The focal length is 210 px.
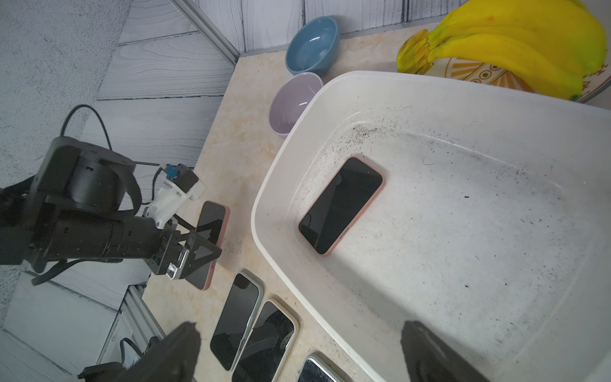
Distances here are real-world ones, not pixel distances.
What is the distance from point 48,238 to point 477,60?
51.7 cm

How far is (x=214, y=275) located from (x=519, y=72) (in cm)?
56.3

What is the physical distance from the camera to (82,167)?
218 mm

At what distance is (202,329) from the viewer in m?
0.440

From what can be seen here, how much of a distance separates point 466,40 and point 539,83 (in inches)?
3.65

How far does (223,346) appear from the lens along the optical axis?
0.391m

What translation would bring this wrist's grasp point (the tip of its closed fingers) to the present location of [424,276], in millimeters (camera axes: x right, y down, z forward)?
(148, 35, 163)

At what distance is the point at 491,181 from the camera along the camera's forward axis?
247 millimetres

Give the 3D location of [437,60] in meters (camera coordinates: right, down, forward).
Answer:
(0.194, -0.186, 0.305)

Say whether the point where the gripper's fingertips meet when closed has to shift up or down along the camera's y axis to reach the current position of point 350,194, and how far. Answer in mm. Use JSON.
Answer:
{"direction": "up", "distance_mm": 59}

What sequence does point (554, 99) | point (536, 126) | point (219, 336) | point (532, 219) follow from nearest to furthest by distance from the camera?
1. point (554, 99)
2. point (536, 126)
3. point (532, 219)
4. point (219, 336)

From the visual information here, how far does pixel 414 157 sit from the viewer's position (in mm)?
299

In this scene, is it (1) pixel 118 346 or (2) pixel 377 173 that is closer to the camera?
(2) pixel 377 173

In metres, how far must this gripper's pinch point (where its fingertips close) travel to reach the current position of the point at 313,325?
0.256

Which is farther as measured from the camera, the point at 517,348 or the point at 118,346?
the point at 118,346

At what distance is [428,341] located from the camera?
7.6cm

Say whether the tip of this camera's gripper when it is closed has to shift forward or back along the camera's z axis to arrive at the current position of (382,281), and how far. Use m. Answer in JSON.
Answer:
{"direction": "forward", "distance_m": 0.187}

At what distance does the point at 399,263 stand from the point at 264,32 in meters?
0.590

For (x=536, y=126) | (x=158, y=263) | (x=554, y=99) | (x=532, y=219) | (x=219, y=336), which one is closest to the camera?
(x=554, y=99)

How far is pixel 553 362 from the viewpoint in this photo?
0.189 meters

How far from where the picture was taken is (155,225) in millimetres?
295

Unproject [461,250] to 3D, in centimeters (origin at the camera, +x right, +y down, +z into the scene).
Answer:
(18.4, 5.3, 24.6)

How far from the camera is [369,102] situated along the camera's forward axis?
31.3 centimetres

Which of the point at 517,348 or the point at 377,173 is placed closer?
the point at 517,348

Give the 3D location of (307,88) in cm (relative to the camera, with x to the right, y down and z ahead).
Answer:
(1.0, -19.8, 40.5)

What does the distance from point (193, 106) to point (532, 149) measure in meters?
0.800

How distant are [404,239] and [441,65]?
0.771ft
